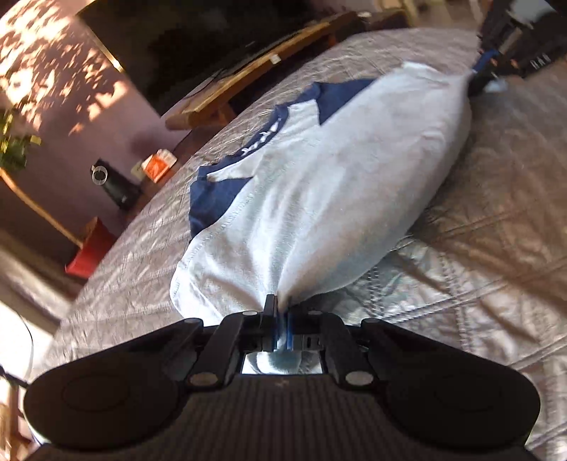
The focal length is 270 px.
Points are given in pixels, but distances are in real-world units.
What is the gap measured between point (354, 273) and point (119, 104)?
4.356ft

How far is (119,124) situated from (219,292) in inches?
48.67

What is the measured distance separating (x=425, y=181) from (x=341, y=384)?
15.0 cm

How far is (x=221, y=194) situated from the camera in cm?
32.5

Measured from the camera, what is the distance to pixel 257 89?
1005mm

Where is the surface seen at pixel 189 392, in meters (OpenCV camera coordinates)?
(-0.023, 0.039, 0.056)

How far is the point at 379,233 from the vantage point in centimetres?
15.5

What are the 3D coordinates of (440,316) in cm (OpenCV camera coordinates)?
(10.0, 4.8, 13.6)

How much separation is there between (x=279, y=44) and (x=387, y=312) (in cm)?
131.4

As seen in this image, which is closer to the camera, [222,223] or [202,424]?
[202,424]

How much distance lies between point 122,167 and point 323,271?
1.296 m

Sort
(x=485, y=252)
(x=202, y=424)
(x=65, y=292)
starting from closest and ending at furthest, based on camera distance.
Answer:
(x=202, y=424), (x=485, y=252), (x=65, y=292)

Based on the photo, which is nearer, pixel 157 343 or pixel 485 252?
pixel 157 343

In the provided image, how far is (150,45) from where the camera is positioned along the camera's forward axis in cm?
72.5

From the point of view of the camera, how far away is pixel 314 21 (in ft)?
3.721

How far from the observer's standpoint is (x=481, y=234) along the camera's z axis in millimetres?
148

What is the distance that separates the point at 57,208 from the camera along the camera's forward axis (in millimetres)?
932

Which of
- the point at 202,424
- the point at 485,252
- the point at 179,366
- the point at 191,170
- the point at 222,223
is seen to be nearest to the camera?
the point at 202,424

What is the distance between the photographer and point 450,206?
17.3 cm

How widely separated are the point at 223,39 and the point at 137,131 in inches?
23.64

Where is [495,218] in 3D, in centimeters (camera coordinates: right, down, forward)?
(16.1, -1.6, 14.7)

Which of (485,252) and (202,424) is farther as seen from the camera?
(485,252)

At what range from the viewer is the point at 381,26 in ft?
3.881
